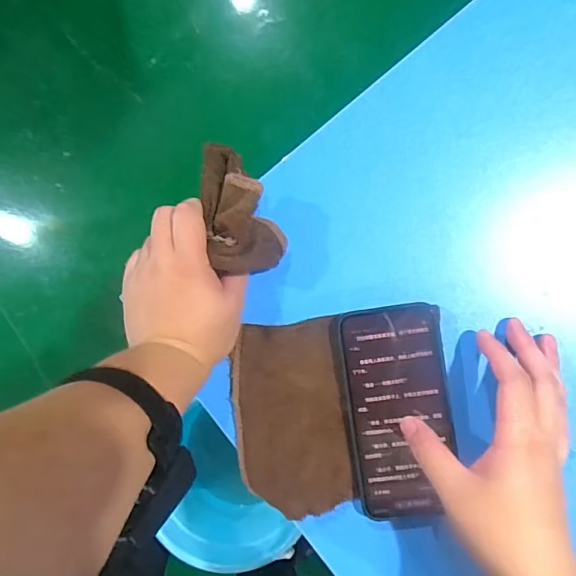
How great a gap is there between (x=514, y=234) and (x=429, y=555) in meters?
0.267

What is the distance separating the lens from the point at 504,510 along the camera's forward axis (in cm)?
28.8

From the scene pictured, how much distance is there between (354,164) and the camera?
37.6 cm

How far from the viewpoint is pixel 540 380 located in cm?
32.7

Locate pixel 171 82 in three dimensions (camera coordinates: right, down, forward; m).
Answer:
(-0.265, -0.465, 1.049)

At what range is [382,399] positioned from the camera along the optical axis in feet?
1.177

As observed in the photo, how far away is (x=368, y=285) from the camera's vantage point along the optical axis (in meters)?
0.380

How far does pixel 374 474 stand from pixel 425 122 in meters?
0.283

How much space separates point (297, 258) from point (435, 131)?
0.500 ft

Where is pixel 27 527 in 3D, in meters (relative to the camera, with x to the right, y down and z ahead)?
(-0.097, 0.089, 0.173)

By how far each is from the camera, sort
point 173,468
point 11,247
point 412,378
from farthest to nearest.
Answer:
point 11,247 > point 412,378 > point 173,468

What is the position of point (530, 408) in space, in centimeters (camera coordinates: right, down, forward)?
(16.3, 8.1, 31.1)

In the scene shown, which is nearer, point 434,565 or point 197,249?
point 197,249

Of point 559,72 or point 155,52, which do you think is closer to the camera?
point 559,72

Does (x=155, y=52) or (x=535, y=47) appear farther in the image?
(x=155, y=52)

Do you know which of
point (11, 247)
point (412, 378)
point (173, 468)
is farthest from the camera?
point (11, 247)

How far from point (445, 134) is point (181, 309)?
252 mm

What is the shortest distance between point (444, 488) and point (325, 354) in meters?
0.125

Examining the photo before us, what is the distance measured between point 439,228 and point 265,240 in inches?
5.67

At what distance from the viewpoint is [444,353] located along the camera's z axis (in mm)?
368

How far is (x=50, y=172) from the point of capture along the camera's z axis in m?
1.068

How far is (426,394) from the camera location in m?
0.356

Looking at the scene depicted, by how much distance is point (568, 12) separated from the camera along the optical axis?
367mm
